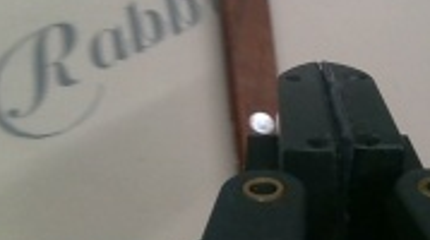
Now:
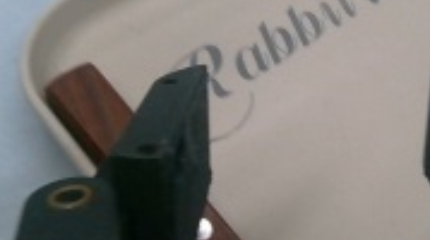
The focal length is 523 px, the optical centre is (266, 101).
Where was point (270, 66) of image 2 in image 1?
[130, 53]
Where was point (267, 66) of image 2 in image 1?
[128, 53]
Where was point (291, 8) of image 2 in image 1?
out of view
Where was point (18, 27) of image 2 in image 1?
out of view
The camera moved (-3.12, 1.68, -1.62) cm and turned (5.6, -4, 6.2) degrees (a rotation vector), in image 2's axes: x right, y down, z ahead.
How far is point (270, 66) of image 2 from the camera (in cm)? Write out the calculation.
Same point in image 1: (130, 53)
Lens distortion: small
Without the rotation = (130, 53) rotated by (-5.6, 4, -6.2) degrees = (167, 117)
Shift in x = 167 - 270 = -103 px
Pixels from centre = 167 - 266 = -99 px
Depth = (focal length * move right - pixels from centre * move ahead) / shift = (523 * (-3.12) - (-99) * (-1.62)) / (-103) = (-1631.76 - 160.38) / (-103) = -1792.14 / (-103) = 17.4 cm
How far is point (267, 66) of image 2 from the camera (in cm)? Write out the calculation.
Same point in image 1: (128, 53)
Lens distortion: small
Without the rotation = (128, 53) rotated by (-5.6, 4, -6.2) degrees = (165, 117)
Shift in x = 165 - 267 = -102 px
Pixels from centre = 165 - 266 = -101 px
Depth = (focal length * move right - pixels from centre * move ahead) / shift = (523 * (-3.12) - (-101) * (-1.62)) / (-102) = (-1631.76 - 163.62) / (-102) = -1795.38 / (-102) = 17.6 cm
